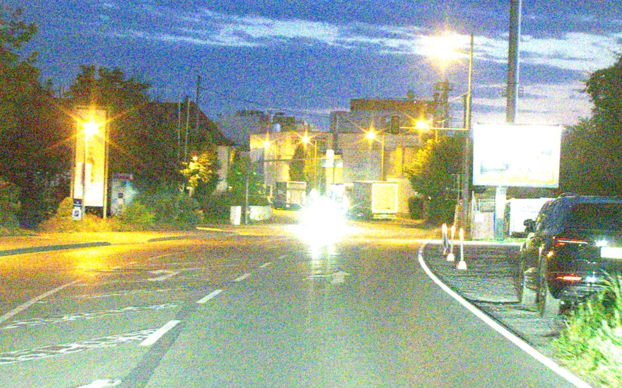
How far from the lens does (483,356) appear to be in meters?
15.5

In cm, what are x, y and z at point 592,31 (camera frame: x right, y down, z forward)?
(252, -144, 1447)

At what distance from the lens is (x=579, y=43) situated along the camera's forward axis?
14544 mm

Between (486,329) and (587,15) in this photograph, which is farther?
(486,329)

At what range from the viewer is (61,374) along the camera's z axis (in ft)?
43.4

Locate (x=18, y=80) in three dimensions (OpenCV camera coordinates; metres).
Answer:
(-8.65, -3.32, 47.65)

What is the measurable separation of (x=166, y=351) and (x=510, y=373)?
336 centimetres

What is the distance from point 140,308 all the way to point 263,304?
6.68 ft

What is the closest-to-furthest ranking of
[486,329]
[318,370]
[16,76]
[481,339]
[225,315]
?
[318,370] → [481,339] → [486,329] → [225,315] → [16,76]

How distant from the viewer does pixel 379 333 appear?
17.6m

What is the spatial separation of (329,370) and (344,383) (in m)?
1.03

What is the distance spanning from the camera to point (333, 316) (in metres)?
20.3

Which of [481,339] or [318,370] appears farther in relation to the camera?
[481,339]

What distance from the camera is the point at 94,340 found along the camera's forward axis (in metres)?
16.3

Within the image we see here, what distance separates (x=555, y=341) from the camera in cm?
1745

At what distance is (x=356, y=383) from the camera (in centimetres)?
1295

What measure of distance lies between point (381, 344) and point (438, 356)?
39.2 inches

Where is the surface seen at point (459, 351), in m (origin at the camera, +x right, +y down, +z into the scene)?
(1.47, 1.55, 16.07)

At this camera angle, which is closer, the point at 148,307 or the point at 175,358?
the point at 175,358

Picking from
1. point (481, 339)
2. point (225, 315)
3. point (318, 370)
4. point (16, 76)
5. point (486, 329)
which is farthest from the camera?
point (16, 76)

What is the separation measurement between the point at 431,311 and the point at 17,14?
29582 millimetres

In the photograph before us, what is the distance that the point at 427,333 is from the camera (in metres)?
18.2

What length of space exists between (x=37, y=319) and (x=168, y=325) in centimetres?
161
